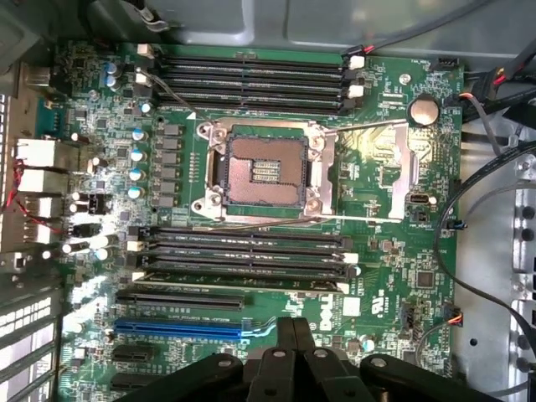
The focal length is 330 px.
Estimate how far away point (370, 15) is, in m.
0.199
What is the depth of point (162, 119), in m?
0.243
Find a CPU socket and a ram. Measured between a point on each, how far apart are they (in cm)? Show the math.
CPU socket: pixel (264, 172), depth ~ 24.1 cm
Ram: pixel (239, 275), depth ~ 23.6 cm
Offset in the image plane ~ 7.6 cm
Depth offset = 24.1 - 23.6 = 0.5 cm
Straight-line distance = sqrt(offset in the image plane**2 + depth offset**2) = sqrt(7.6**2 + 0.5**2) = 7.6 cm
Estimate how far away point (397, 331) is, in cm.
24.0
